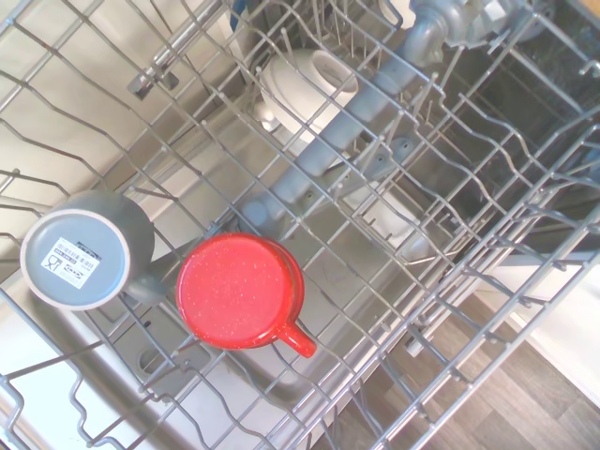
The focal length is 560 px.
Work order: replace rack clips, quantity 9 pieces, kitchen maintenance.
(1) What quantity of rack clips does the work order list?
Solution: The work order lists 9 pieces.
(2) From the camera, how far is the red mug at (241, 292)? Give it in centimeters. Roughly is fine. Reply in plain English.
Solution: 38 cm.
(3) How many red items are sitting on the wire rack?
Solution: One
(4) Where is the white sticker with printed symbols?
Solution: On the base of an upside-down cup
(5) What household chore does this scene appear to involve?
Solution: Loading or unloading a dishwasher
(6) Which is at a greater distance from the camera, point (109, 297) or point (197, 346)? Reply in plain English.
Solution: Point (197, 346) is more distant.
